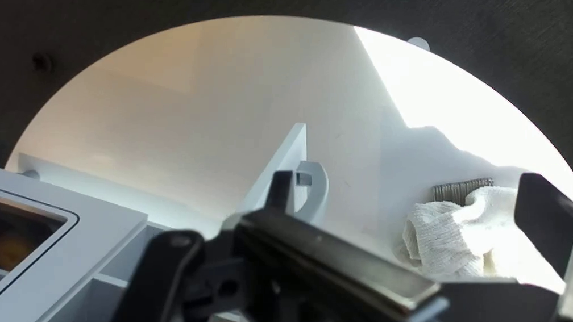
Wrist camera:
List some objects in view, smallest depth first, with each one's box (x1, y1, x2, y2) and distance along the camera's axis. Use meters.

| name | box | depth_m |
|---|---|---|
| white cloth | [400, 187, 564, 292] | 0.526 |
| metal spring | [432, 178, 494, 206] | 0.562 |

